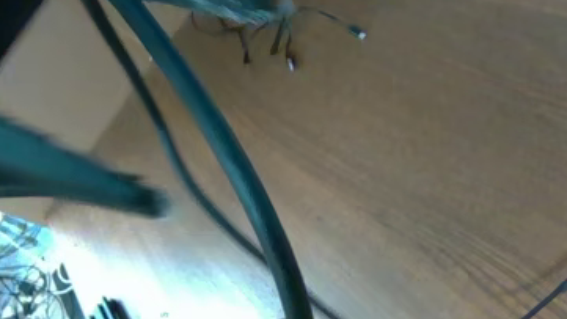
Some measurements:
Query: Depth reading at pixel column 253, row 84?
Result: The depth is 77.4 centimeters.
Query: how much further back is pixel column 120, row 249 compared to pixel column 486, row 285
Result: Pixel column 120, row 249 sits 37.2 centimeters further back.
Query: the camera and pixel column 230, row 25 more than 39 centimeters apart?
Result: yes
Query: Need depth of pixel column 104, row 74 from the camera.
Result: I'd estimate 97.3 centimeters.
Query: Of pixel column 204, row 271 and pixel column 427, row 242, which one is farther from the camera?
Result: Pixel column 204, row 271 is the more distant one.
